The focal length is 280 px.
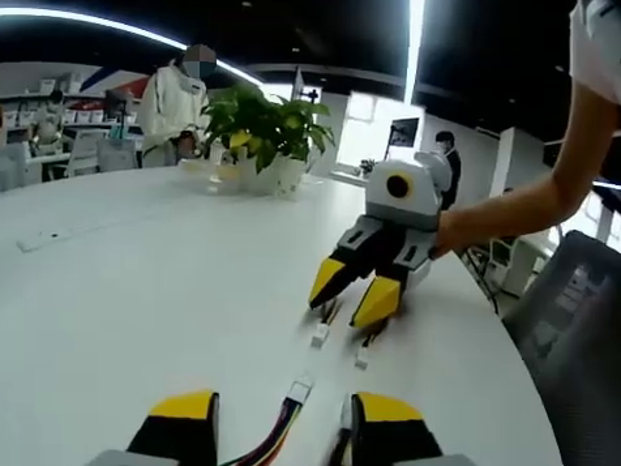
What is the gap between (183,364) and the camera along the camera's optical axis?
14.4 centimetres

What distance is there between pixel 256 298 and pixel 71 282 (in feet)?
0.612

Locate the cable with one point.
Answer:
(260, 458)

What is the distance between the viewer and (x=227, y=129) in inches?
26.47

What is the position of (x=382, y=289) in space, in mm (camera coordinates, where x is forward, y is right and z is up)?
(208, 57, -43)

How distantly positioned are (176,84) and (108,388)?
159.6 centimetres

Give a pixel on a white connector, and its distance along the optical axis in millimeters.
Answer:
(299, 390), 146 millimeters

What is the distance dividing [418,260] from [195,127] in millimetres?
1375

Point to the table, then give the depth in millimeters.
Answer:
(71, 295), 167 millimeters

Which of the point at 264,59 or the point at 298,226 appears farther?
the point at 264,59

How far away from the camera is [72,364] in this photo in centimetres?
10.7

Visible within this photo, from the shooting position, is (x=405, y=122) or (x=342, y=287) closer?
(x=342, y=287)

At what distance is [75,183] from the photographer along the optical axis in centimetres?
62.2

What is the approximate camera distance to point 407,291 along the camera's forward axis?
32.9 centimetres

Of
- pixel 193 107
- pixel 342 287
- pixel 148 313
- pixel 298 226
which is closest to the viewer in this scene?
pixel 148 313

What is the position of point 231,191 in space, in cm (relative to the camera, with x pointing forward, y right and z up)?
(73.0, -21.4, 11.8)

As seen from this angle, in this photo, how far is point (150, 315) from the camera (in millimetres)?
180

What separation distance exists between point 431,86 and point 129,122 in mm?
5293

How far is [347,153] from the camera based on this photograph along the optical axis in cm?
522.0

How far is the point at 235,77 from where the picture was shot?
16.899 feet
